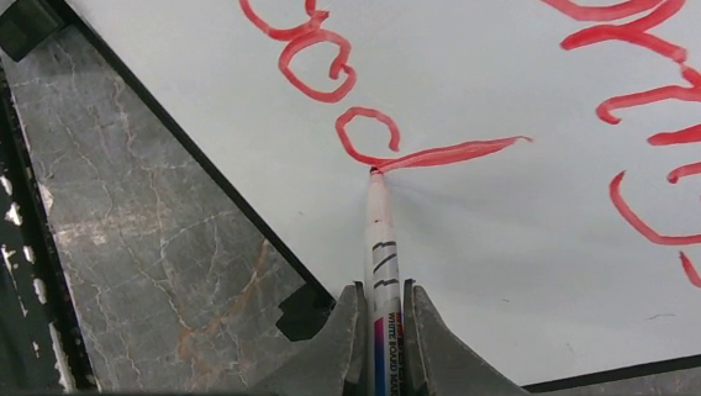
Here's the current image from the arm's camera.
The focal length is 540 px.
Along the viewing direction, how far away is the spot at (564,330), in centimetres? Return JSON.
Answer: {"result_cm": 20.0}
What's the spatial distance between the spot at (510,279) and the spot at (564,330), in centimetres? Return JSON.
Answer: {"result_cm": 3.2}
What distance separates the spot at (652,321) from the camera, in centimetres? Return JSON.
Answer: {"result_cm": 18.3}
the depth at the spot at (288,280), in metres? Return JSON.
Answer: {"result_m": 0.258}
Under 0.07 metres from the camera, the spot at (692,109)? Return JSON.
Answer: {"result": false}
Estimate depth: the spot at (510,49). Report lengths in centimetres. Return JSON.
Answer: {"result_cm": 15.0}
